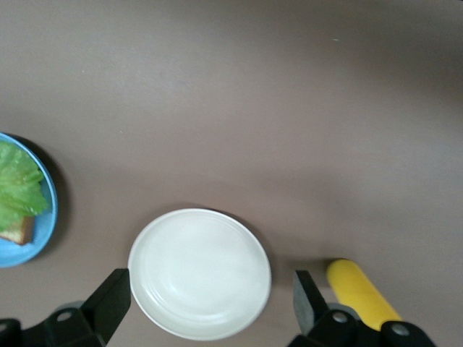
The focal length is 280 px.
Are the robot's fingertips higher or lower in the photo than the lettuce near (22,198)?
Lower
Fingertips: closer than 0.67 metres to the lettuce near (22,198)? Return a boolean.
True
